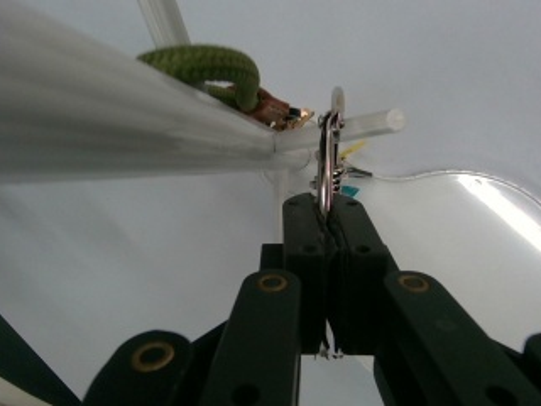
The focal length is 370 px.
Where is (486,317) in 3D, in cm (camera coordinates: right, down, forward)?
(15.0, 7.9, 24.6)

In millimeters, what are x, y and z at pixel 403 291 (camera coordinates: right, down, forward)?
(25, 17, 69)

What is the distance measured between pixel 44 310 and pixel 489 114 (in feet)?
1.32

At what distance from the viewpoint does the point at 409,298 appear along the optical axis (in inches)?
2.63

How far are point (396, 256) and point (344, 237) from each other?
0.19 m

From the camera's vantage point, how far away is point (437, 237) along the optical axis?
251mm

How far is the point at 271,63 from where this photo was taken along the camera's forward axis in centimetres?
27.1

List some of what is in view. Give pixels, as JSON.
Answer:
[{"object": "clear peg", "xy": [366, 127]}, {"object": "metal ring", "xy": [328, 156]}]

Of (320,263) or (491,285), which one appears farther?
(491,285)

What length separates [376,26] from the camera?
251 mm

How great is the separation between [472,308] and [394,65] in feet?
0.58

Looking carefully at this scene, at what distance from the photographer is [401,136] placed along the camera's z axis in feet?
0.84

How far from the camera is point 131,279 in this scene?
12.57 inches

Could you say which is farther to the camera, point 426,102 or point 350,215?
point 426,102

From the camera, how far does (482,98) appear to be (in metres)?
0.24

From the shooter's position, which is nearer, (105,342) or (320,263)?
(320,263)

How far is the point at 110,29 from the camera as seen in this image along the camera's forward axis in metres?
0.30

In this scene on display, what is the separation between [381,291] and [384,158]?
0.20 metres
